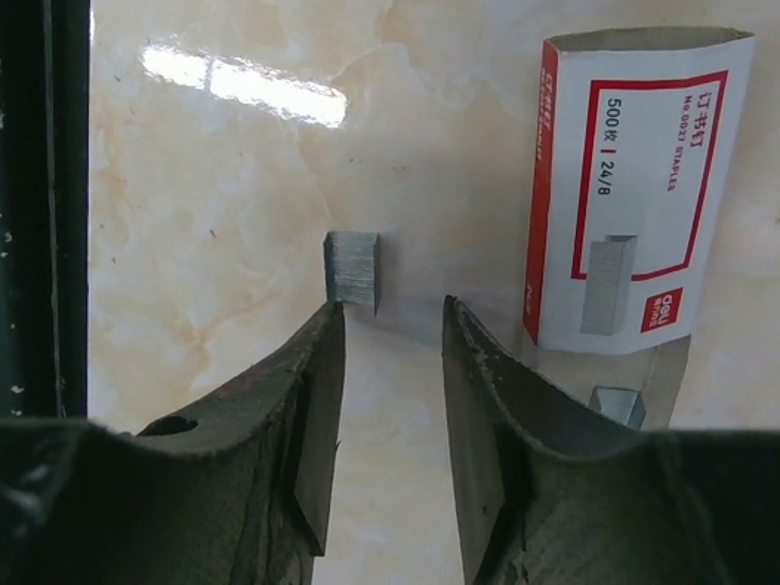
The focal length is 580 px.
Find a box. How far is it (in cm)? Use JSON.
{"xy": [640, 104], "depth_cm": 10.4}
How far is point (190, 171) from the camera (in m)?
0.140
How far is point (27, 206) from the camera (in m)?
0.150
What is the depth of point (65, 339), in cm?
17.2
